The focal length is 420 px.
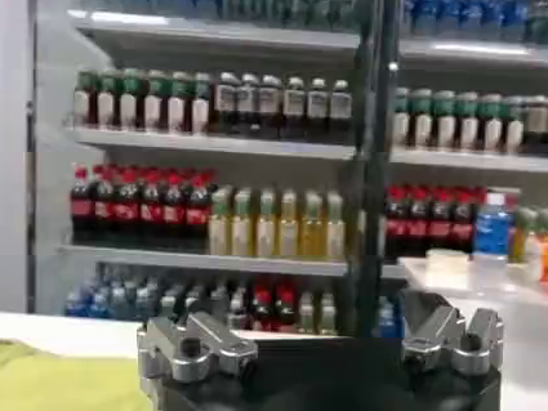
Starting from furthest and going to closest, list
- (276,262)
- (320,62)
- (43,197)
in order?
(43,197), (320,62), (276,262)

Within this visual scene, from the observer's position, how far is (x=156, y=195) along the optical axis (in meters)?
1.317

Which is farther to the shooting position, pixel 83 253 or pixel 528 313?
pixel 83 253

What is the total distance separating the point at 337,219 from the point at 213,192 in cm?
39.9

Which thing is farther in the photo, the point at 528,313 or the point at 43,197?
the point at 43,197

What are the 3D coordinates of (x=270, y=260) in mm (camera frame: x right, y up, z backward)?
(-9, -167, -1272)

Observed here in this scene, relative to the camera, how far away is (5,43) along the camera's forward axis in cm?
192.5

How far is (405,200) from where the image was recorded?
1316 mm

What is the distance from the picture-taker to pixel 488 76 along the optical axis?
139.7cm

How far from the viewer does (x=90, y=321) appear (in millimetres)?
595

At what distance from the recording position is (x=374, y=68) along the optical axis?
113.6cm

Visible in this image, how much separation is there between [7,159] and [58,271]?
2.584 ft

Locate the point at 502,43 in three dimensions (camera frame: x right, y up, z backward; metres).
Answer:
(0.739, 0.526, -1.307)

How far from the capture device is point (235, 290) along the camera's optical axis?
1.449 meters

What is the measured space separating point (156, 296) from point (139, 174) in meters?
0.395

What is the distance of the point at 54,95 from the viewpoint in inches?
53.57

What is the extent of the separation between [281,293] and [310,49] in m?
0.771
